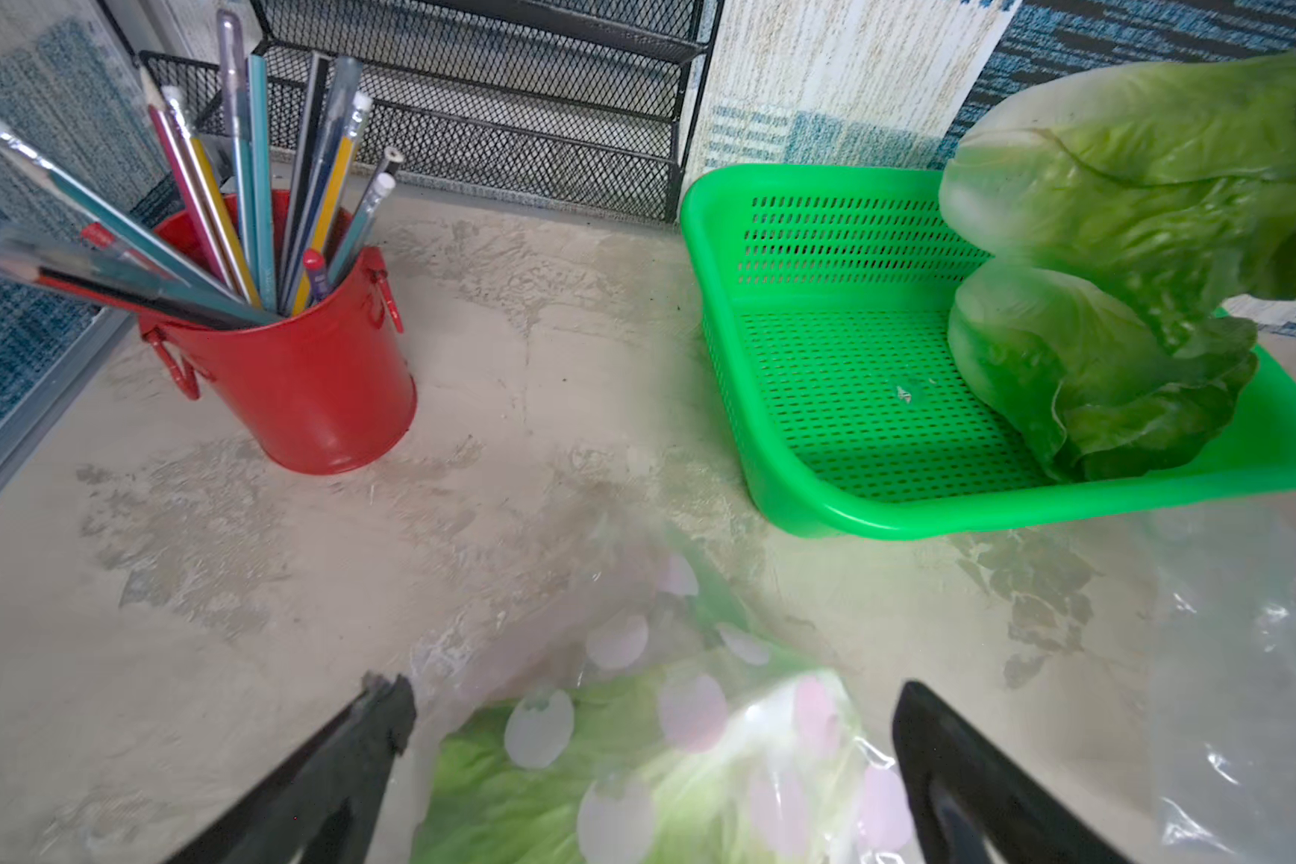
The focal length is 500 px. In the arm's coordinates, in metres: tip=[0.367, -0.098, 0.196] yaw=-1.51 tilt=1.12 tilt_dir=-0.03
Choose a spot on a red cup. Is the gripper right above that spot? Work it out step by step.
Red cup: at (312, 377)
Where the gripper would land: (604, 754)
Error right in the picture ≈ -0.146 m
Error up in the picture ≈ 0.142 m
Picture right, in the arm's axes = (cos(yaw), sin(yaw)) = (cos(-1.51), sin(-1.51)) = (0.061, -0.998)
Picture up, in the arm's axes = (-sin(yaw), cos(yaw)) = (0.998, 0.061)
Move = error right × picture right + error up × picture up = -0.146 × (0.061, -0.998) + 0.142 × (0.998, 0.061) = (0.133, 0.154) m
Goal = tip + move = (0.367, -0.098) + (0.133, 0.154) = (0.500, 0.056) m
Distance to move = √(0.133² + 0.154²) = 0.203 m
Lined up (within 0.02 m)? 0.203 ≥ 0.02, so no
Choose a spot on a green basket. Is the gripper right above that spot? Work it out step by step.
Green basket: at (830, 259)
Where the gripper would land: (604, 754)
Error right in the picture ≈ 0.170 m
Error up in the picture ≈ 0.323 m
Picture right, in the arm's axes = (cos(yaw), sin(yaw)) = (cos(-1.51), sin(-1.51)) = (0.061, -0.998)
Picture up, in the arm's axes = (-sin(yaw), cos(yaw)) = (0.998, 0.061)
Move = error right × picture right + error up × picture up = 0.170 × (0.061, -0.998) + 0.323 × (0.998, 0.061) = (0.333, -0.150) m
Goal = tip + move = (0.367, -0.098) + (0.333, -0.150) = (0.700, -0.248) m
Distance to move = √(0.333² + (-0.150)²) = 0.365 m
Lined up (within 0.02 m)? 0.365 ≥ 0.02, so no
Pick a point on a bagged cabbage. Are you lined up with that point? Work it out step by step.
Bagged cabbage: at (1113, 411)
Where the gripper would land: (604, 754)
Error right in the picture ≈ 0.302 m
Error up in the picture ≈ 0.168 m
Picture right, in the arm's axes = (cos(yaw), sin(yaw)) = (cos(-1.51), sin(-1.51)) = (0.061, -0.998)
Picture up, in the arm's axes = (-sin(yaw), cos(yaw)) = (0.998, 0.061)
Move = error right × picture right + error up × picture up = 0.302 × (0.061, -0.998) + 0.168 × (0.998, 0.061) = (0.186, -0.291) m
Goal = tip + move = (0.367, -0.098) + (0.186, -0.291) = (0.553, -0.389) m
Distance to move = √(0.186² + (-0.291)²) = 0.345 m
Lined up (within 0.02 m)? 0.345 ≥ 0.02, so no
